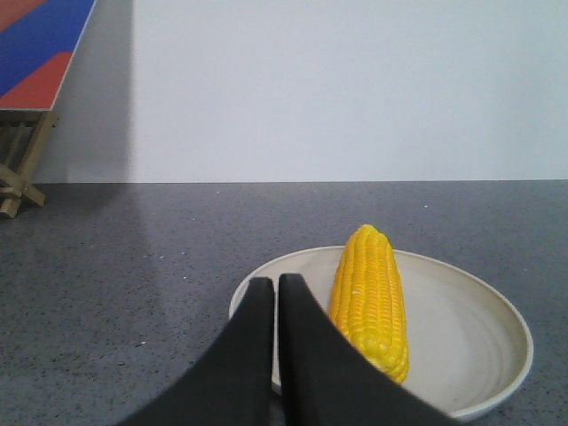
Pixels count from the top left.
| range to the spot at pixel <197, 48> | 63.2 centimetres |
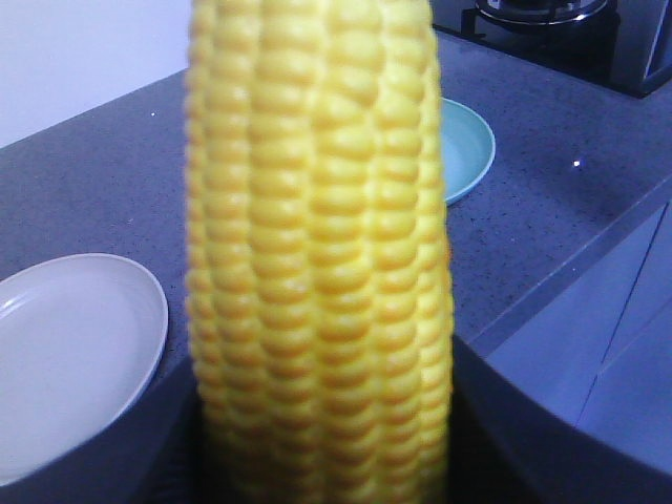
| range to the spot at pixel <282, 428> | 8.0 centimetres |
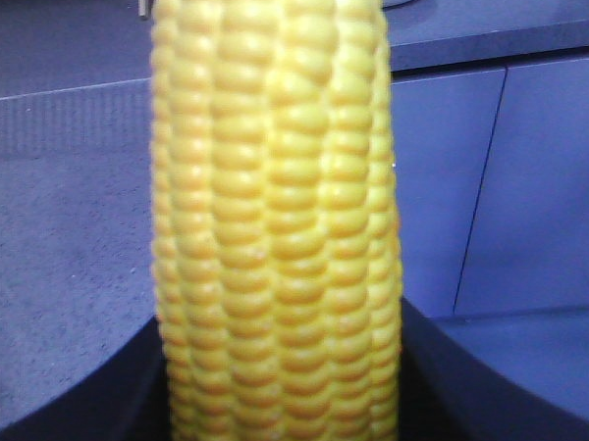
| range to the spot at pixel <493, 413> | 6.9 centimetres |
